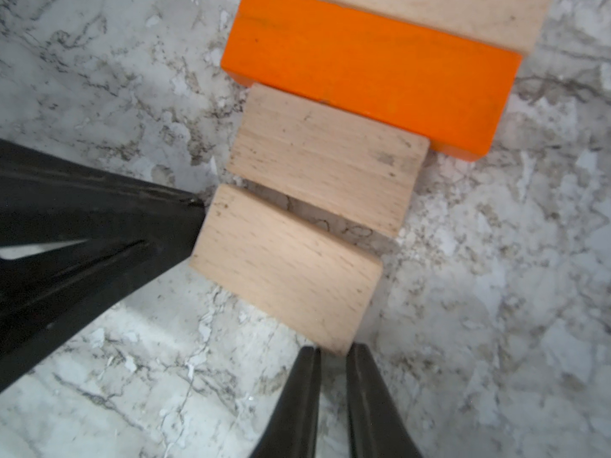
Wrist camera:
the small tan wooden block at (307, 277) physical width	3.0 centimeters
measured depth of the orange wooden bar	8.3 centimeters
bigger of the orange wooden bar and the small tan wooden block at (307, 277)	the orange wooden bar
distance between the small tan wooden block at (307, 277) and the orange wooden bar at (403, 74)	6.3 centimeters
